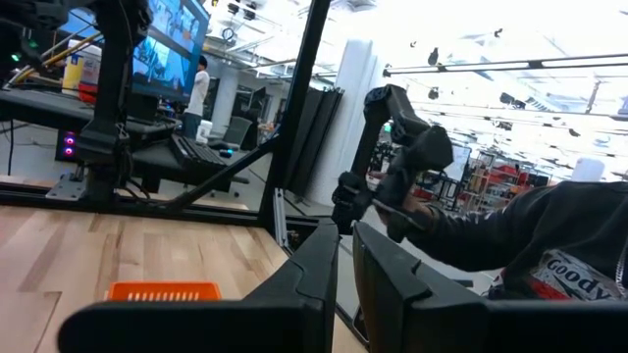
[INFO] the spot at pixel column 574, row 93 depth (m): 3.62
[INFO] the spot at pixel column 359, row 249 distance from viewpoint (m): 0.09
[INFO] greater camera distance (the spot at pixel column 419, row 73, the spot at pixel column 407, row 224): spot at pixel column 419, row 73
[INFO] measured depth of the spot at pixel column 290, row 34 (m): 4.10
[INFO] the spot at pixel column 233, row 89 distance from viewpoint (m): 3.82
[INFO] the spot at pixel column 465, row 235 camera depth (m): 0.54
